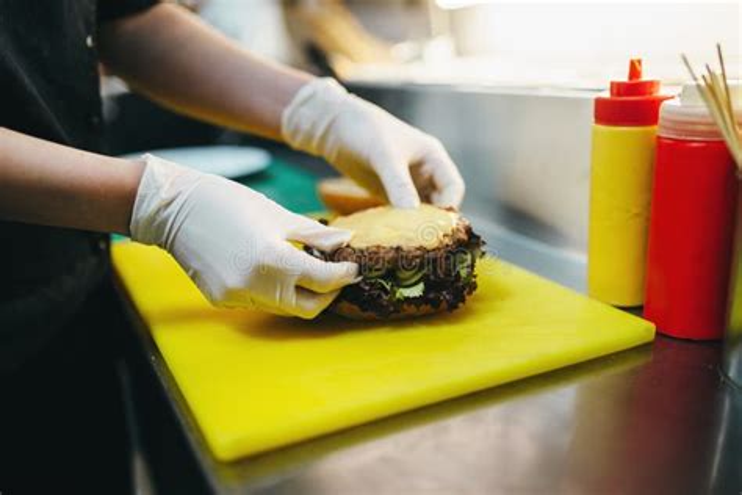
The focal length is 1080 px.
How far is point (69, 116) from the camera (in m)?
0.983
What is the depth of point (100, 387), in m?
1.088
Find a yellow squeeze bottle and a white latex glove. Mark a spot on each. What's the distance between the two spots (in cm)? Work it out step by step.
Yellow squeeze bottle: at (622, 188), depth ≈ 82.9 cm
White latex glove: at (237, 242), depth ≈ 78.6 cm
Difference across the image ≈ 29.2 cm
Depth difference = 82.9 - 78.6 = 4.3 cm
Total distance = √(difference across the image² + depth difference²) = √(29.2² + 4.3²) = 29.5 cm
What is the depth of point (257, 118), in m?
1.082
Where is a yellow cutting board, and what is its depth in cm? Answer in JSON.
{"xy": [352, 356], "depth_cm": 76.8}
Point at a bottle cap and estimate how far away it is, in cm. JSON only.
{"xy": [630, 101], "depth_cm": 80.6}
